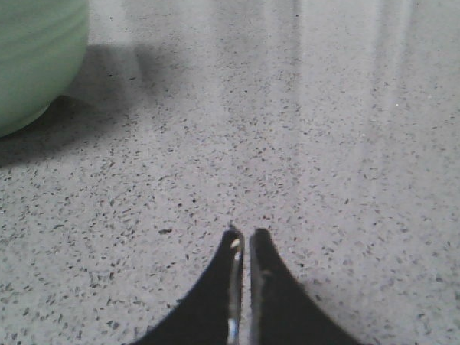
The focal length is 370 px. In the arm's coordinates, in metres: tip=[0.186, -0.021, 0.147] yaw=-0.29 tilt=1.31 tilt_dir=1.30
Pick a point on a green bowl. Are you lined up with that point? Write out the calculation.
Green bowl: pixel (40, 11)
Going straight down, the gripper lands at: (257, 326)
Gap right in the image ≈ -0.102 m
Gap up in the image ≈ 0.135 m
Image right, in the arm's axes = (cos(yaw), sin(yaw)) = (cos(-0.29), sin(-0.29)) = (0.958, -0.286)
Image up, in the arm's axes = (-sin(yaw), cos(yaw)) = (0.286, 0.958)
Move = gap right * image right + gap up * image up = -0.102 * (0.958, -0.286) + 0.135 * (0.286, 0.958) = (-0.059, 0.159) m
Target = tip + move = (0.186, -0.021) + (-0.059, 0.159) = (0.127, 0.138) m
Length of the move = sqrt((-0.059)^2 + 0.159^2) = 0.170 m
Lined up (within 0.02 m)? 0.170 >= 0.02, so no
